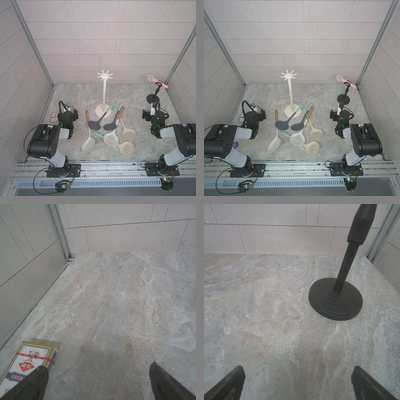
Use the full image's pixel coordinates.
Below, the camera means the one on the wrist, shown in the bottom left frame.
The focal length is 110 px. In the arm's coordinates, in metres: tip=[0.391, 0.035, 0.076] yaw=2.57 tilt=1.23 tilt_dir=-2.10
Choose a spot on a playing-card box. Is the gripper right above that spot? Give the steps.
Playing-card box: pixel (28, 366)
Where the gripper would land: (105, 385)
Offset right in the image: about -0.108 m
Offset up in the image: about 0.020 m
Image right, in the arm's axes = (cos(yaw), sin(yaw)) = (cos(2.57), sin(2.57)) = (-0.841, 0.541)
Image up, in the arm's axes = (-sin(yaw), cos(yaw)) = (-0.541, -0.841)
Move = offset right * image right + offset up * image up = -0.108 * (-0.841, 0.541) + 0.020 * (-0.541, -0.841) = (0.080, -0.075) m
Target = tip + move = (0.391, 0.035) + (0.080, -0.075) = (0.471, -0.040) m
Length of the move = sqrt(0.080^2 + (-0.075)^2) = 0.110 m
Lined up (within 0.02 m)? 0.110 >= 0.02, so no
